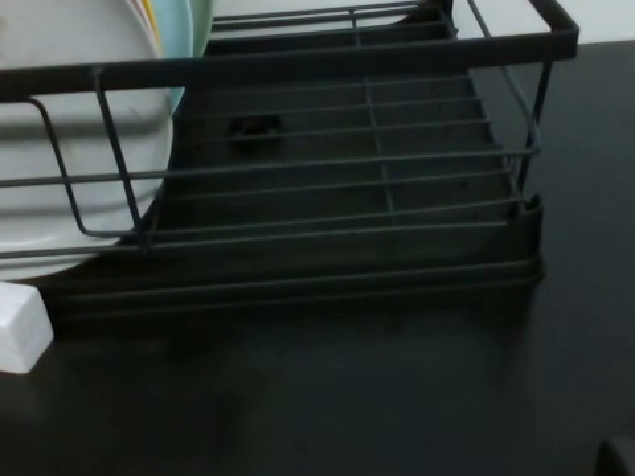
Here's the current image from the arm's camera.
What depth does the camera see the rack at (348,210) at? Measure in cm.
Roughly 45.9 centimetres.
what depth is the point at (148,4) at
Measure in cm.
Roughly 40.6 centimetres.
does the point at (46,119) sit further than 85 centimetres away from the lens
No.
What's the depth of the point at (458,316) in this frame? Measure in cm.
Roughly 40.1 centimetres.
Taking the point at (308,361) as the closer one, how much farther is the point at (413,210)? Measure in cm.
Roughly 6.2 centimetres.
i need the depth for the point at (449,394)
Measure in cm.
Roughly 36.2 centimetres.
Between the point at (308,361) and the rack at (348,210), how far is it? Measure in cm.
Roughly 11.0 centimetres.
